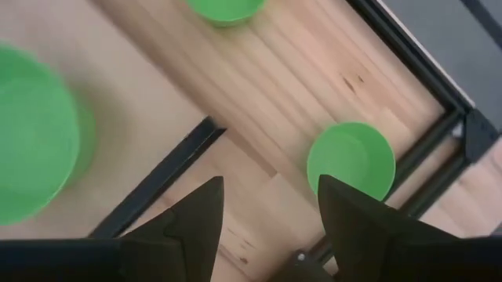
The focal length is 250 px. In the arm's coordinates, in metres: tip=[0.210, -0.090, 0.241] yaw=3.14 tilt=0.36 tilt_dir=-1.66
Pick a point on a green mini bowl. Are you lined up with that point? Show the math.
Green mini bowl: at (227, 12)
Going straight down, the gripper lands at: (250, 154)
Offset right in the picture ≈ -0.030 m
Offset up in the picture ≈ 0.187 m
Picture right, in the arm's axes = (cos(yaw), sin(yaw)) = (cos(3.14), sin(3.14)) = (-1.000, 0.002)
Picture up, in the arm's axes = (-sin(yaw), cos(yaw)) = (-0.002, -1.000)
Move = offset right × picture right + offset up × picture up = -0.030 × (-1.000, 0.002) + 0.187 × (-0.002, -1.000) = (0.030, -0.187) m
Target = tip + move = (0.210, -0.090) + (0.030, -0.187) = (0.240, -0.277) m
Length of the move = √(0.030² + (-0.187)²) = 0.189 m
Lined up (within 0.02 m)? 0.189 ≥ 0.02, so no
